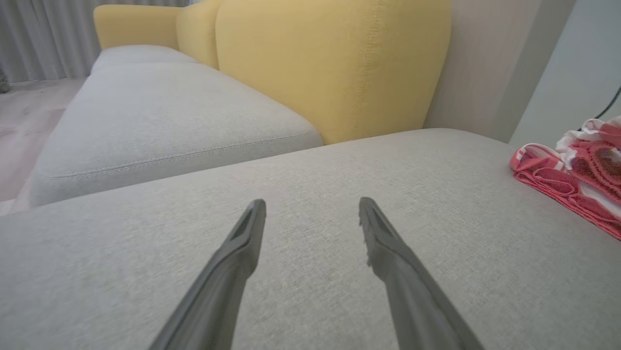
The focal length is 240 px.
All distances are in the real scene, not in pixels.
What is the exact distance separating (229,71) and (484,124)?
1.08m

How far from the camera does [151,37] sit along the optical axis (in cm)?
203.5

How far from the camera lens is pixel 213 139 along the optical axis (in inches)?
17.84

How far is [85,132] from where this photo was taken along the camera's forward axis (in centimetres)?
40.8

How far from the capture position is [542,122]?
2.180 ft

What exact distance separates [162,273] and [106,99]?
2.059 ft

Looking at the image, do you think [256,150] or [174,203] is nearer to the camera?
[174,203]

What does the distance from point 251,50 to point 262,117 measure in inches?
20.45

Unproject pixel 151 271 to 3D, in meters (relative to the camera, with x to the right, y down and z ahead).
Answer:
(-0.110, 0.060, 0.161)

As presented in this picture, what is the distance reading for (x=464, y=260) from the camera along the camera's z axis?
0.19 meters

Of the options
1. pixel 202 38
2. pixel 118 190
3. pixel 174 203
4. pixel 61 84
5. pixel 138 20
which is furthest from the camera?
pixel 61 84

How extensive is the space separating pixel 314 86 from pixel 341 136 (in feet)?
0.51

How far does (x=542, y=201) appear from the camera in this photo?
27.8 centimetres

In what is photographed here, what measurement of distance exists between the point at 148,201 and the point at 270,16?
73.8 cm

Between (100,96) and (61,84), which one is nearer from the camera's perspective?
(100,96)

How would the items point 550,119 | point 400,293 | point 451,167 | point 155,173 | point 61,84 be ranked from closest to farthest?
point 400,293, point 451,167, point 155,173, point 550,119, point 61,84

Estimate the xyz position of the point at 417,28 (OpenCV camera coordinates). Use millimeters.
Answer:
(230, -335, 496)

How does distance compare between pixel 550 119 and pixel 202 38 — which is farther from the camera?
pixel 202 38

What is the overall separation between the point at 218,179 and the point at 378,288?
0.21 m

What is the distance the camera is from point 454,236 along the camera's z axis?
0.21 m

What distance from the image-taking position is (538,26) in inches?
19.20

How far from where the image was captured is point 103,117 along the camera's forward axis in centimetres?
45.8

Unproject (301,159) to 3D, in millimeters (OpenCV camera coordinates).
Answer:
(-13, -36, 339)
